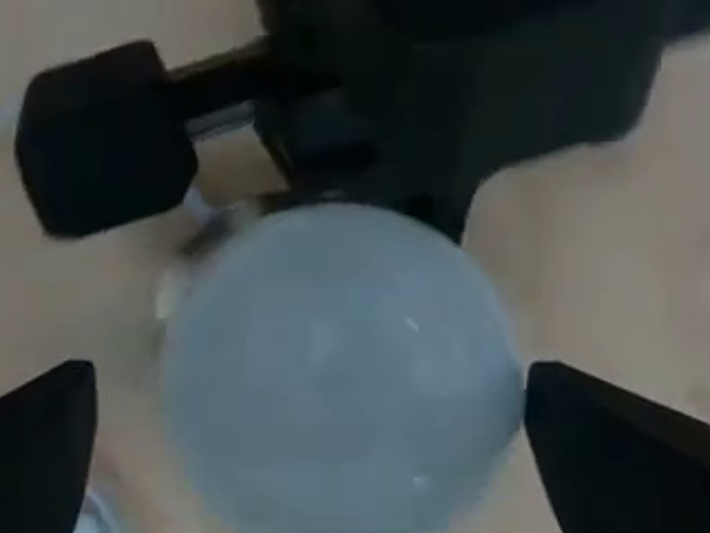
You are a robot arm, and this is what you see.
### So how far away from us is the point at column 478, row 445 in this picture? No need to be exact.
11 centimetres

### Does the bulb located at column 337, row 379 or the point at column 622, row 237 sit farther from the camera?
The point at column 622, row 237

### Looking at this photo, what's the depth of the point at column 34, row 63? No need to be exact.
24 centimetres

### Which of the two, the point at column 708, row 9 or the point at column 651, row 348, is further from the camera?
The point at column 651, row 348

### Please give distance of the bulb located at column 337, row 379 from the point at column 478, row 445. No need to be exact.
2 centimetres

